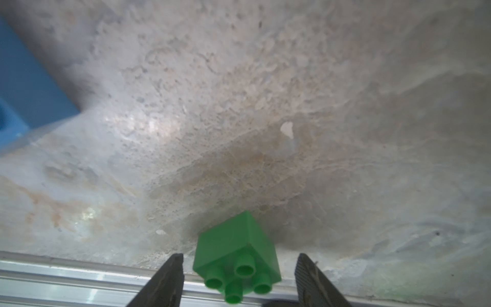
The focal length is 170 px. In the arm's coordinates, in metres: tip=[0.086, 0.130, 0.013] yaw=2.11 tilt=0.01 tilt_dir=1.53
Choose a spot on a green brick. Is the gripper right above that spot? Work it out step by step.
Green brick: at (236, 260)
Where the gripper would land: (240, 260)
Error right in the image ~ -0.002 m
Error up in the image ~ 0.016 m
Image right, in the arm's axes = (cos(yaw), sin(yaw)) = (cos(2.11), sin(2.11)) = (-0.513, 0.858)
Image up, in the arm's axes = (-sin(yaw), cos(yaw)) = (-0.858, -0.513)
Move = error right * image right + error up * image up = -0.002 * (-0.513, 0.858) + 0.016 * (-0.858, -0.513) = (-0.013, -0.010) m
New position = tip + move = (0.086, 0.130) + (-0.013, -0.010) = (0.073, 0.120) m
Distance to move = sqrt((-0.013)**2 + (-0.010)**2) = 0.016 m
Lined up (within 0.02 m)? 0.016 < 0.02, so yes
